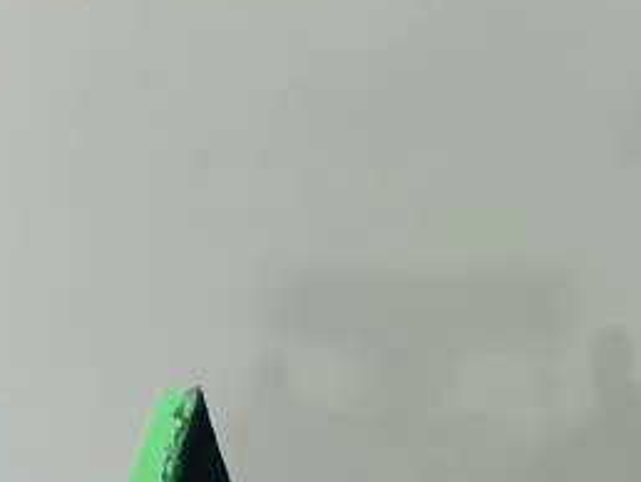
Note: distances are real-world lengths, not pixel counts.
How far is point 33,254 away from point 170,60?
0.263 ft

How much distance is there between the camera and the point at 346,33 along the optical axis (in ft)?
0.862

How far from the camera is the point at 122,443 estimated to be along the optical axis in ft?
0.936

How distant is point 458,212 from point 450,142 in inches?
0.79

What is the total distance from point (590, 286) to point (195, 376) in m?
0.123

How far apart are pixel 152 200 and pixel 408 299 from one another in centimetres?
8.7

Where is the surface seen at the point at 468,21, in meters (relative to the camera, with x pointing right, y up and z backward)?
(0.042, 0.064, -0.252)

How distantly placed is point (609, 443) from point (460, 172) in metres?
0.089

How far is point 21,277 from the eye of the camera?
29.6cm

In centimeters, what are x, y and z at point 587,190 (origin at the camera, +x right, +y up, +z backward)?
(7.4, 1.4, -24.2)

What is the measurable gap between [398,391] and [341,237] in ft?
0.157

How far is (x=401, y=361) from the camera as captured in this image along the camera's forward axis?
25.8 centimetres

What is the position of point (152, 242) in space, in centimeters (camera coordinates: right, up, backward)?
(-5.3, -0.1, -28.1)

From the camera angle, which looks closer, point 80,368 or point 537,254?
point 537,254

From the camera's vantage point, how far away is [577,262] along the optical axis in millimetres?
243

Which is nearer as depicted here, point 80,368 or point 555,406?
point 555,406

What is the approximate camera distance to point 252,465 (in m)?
0.272

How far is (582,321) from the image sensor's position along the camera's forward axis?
0.243 metres

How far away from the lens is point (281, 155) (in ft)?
0.881

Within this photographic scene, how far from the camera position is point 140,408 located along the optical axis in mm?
283
